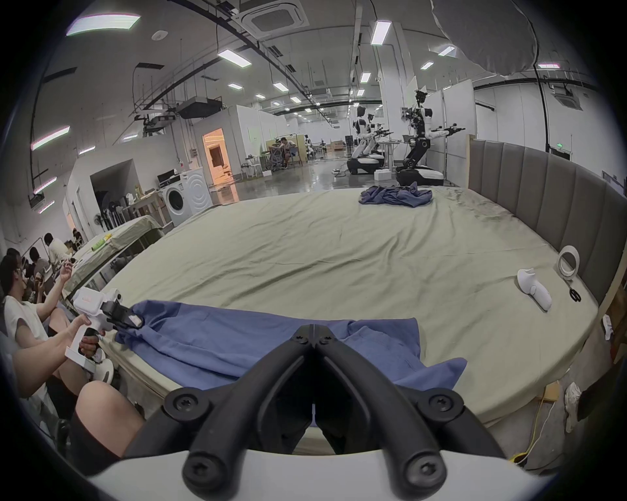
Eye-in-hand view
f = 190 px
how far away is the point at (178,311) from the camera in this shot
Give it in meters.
0.344 meters.
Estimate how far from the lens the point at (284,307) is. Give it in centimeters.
34.7 centimeters.
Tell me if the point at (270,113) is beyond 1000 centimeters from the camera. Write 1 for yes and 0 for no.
0
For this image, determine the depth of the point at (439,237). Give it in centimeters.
48.0 centimeters.
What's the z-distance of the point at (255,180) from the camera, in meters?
5.524 meters.
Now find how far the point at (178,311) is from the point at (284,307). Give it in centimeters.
26.0 centimeters.
